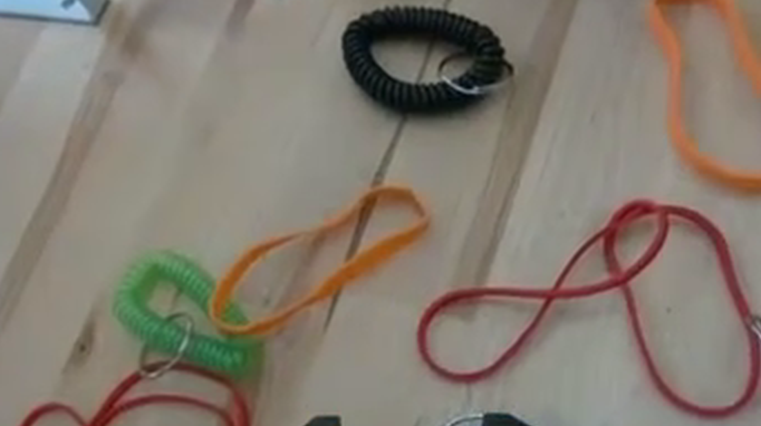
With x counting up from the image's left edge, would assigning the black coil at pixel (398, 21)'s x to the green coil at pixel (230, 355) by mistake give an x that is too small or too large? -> too large
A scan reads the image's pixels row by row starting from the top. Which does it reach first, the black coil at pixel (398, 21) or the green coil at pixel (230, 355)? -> the black coil
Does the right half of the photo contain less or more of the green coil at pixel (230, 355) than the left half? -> less
